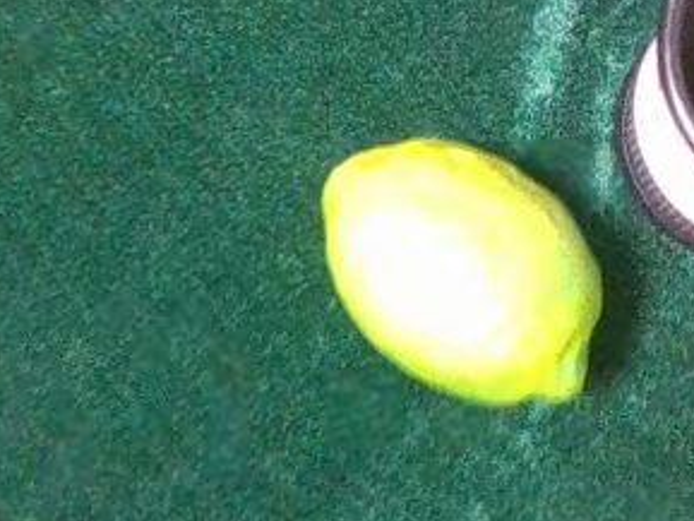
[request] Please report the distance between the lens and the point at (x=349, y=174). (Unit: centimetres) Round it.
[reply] Its depth is about 40 cm.
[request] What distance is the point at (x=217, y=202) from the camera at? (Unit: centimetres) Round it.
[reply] Close to 44 cm.
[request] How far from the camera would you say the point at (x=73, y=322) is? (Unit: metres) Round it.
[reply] That's 0.44 m.
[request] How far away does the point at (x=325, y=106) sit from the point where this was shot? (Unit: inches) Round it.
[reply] It's 18 in away.
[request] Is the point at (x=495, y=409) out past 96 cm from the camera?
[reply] no
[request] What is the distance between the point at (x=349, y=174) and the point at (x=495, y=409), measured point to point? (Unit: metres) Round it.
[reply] I get 0.09 m.
